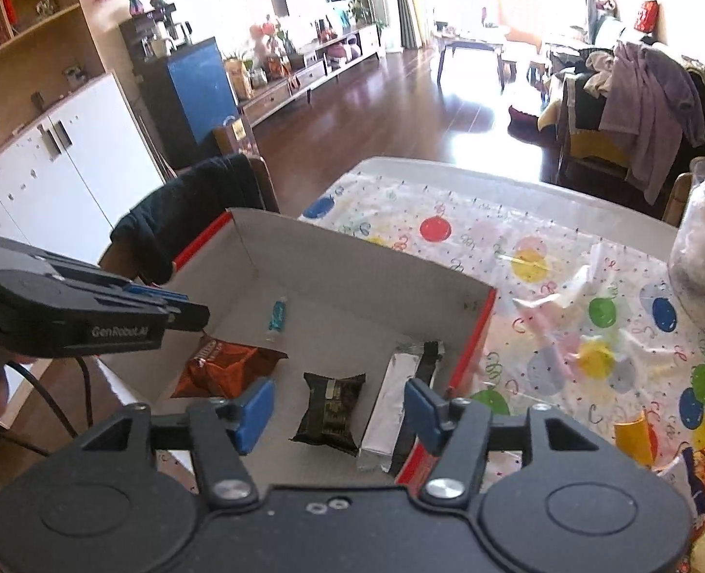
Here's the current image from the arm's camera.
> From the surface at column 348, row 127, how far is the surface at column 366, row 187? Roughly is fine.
215 centimeters.
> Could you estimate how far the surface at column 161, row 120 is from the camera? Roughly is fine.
186 centimeters.
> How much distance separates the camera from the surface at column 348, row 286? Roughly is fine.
35 centimeters.
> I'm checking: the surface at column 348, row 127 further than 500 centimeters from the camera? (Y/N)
N.
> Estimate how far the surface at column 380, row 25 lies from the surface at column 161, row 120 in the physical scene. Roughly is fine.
306 centimeters.
